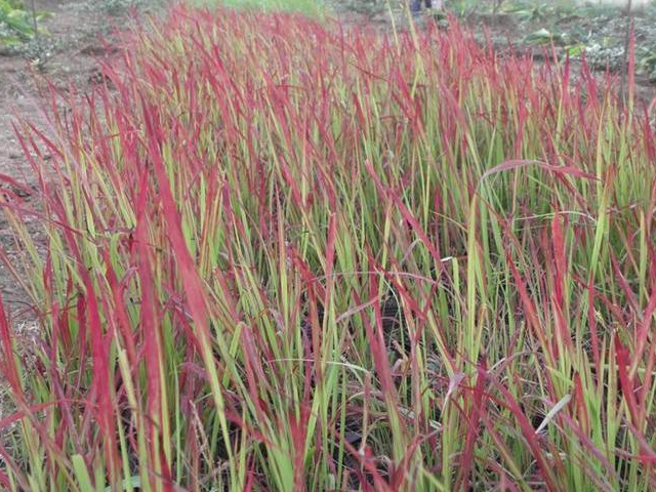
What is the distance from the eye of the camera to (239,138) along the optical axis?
1.60 metres

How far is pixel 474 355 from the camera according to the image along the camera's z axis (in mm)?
832

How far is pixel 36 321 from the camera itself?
1.32 m

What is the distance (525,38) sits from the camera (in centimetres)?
575

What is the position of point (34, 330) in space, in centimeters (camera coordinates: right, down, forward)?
(-51, 15, 129)

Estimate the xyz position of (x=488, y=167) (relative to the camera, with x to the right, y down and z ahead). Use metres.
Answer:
(0.32, -0.16, 1.48)

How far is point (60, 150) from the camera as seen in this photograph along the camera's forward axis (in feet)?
4.23

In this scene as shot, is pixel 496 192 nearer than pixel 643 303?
No

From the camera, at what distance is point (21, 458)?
3.19 feet

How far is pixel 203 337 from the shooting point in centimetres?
55

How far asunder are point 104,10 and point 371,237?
267 inches

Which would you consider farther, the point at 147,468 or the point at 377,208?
the point at 377,208

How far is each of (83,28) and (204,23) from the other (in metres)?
3.71

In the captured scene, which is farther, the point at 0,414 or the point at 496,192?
the point at 496,192

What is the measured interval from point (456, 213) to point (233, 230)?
0.41 m

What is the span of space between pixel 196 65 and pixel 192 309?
6.50ft

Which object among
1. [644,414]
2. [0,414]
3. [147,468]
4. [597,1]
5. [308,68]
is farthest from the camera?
[597,1]

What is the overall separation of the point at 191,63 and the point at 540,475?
56.7 inches

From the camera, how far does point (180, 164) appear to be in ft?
4.00

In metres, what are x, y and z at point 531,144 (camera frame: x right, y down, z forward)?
(0.43, -0.21, 1.54)

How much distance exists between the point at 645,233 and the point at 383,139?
68 cm

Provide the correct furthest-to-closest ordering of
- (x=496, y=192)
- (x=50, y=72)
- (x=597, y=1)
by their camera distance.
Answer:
(x=597, y=1) > (x=50, y=72) > (x=496, y=192)

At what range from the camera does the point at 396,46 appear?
217 centimetres
